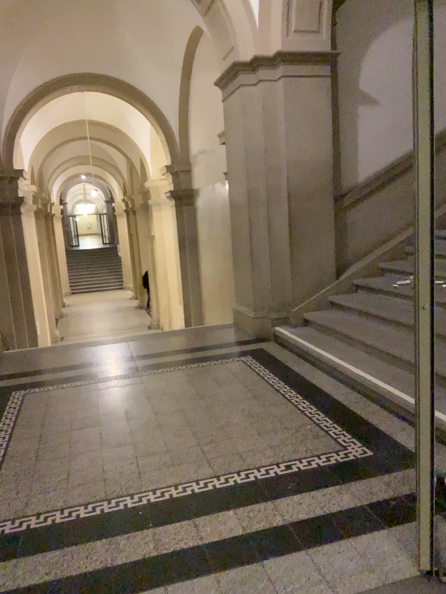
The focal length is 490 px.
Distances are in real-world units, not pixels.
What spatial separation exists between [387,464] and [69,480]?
1.79 meters

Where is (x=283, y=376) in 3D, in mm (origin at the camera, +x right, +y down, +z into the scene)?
(538, 750, 4332)

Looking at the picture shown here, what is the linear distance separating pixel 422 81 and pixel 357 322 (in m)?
3.38

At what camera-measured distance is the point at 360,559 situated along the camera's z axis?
2.03 metres

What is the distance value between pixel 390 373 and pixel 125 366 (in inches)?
97.7

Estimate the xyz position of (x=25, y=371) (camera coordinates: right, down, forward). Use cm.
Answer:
(-195, 80, 491)

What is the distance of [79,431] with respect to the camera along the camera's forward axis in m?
3.44

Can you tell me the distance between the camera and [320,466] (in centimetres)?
278

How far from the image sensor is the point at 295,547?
213 centimetres

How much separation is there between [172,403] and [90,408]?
2.09ft

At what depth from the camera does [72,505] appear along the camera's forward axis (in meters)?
2.54

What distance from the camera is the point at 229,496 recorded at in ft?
8.35

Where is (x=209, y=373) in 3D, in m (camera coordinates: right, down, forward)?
(-0.12, 0.76, 4.51)

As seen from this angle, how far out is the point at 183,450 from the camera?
307 centimetres

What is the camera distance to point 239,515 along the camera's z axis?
2.37 metres

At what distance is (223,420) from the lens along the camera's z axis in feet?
11.5

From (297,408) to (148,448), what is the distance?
1.13 m

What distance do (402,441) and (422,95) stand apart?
197 centimetres
